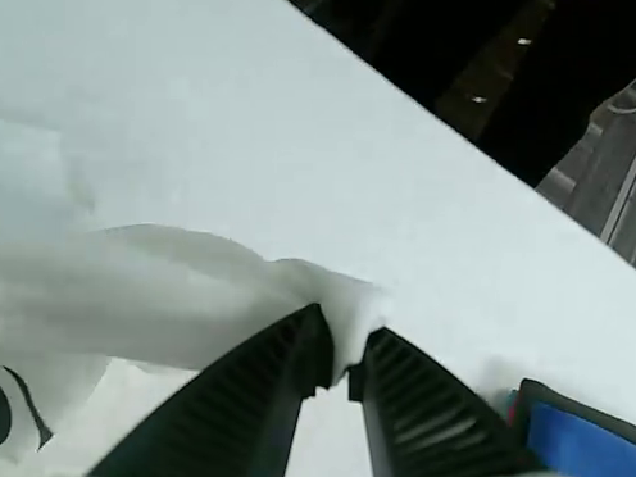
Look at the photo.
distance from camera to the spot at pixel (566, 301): 43.4 centimeters
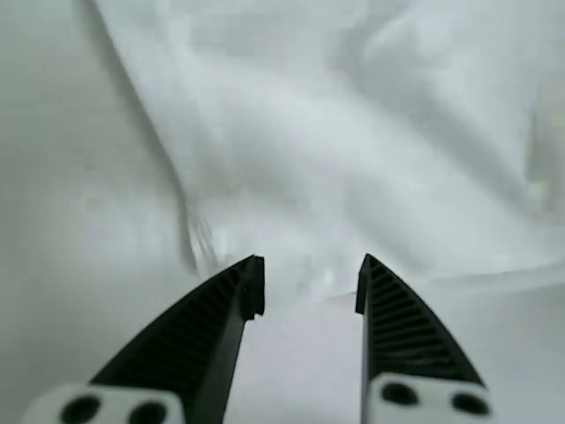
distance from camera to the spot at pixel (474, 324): 18.1 centimeters
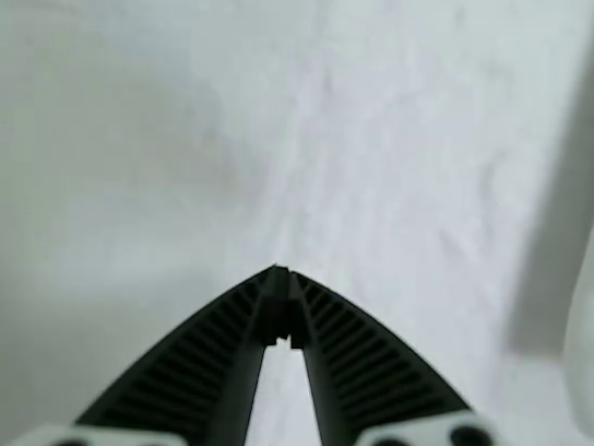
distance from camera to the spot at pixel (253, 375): 11.2 centimeters
